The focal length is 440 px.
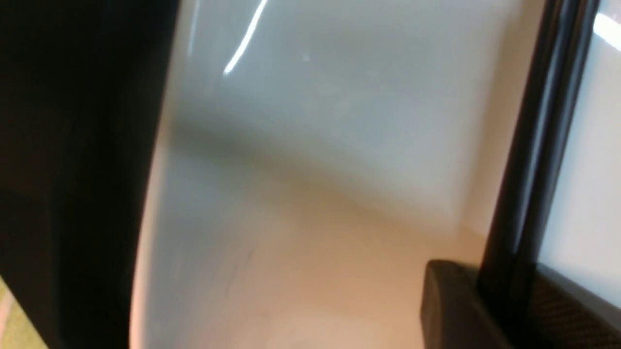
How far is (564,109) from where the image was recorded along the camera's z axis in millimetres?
90

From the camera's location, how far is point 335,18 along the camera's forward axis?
0.096m
